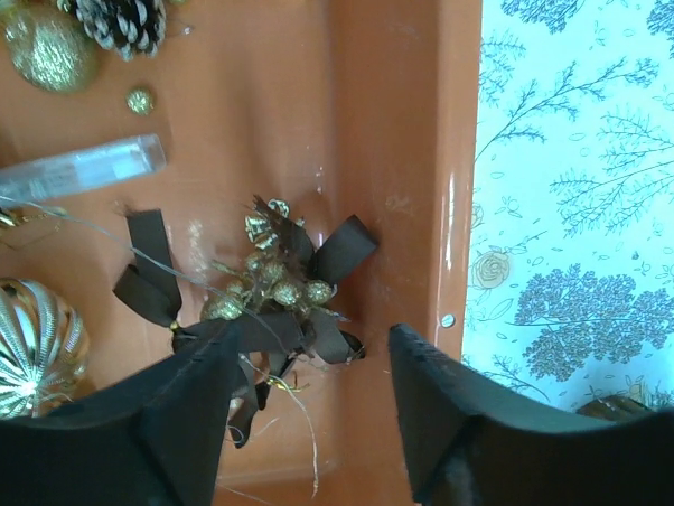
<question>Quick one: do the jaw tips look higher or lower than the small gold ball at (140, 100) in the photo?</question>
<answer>lower</answer>
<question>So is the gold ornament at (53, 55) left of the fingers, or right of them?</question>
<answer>left</answer>
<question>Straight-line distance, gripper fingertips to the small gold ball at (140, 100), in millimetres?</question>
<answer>161 mm</answer>
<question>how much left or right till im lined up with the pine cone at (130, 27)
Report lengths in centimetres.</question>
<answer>8.2 cm to the left</answer>
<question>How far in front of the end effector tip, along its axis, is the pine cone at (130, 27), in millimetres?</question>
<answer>125 mm</answer>
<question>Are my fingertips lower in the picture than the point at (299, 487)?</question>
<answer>no</answer>
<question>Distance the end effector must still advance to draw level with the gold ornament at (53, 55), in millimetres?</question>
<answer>120 mm</answer>
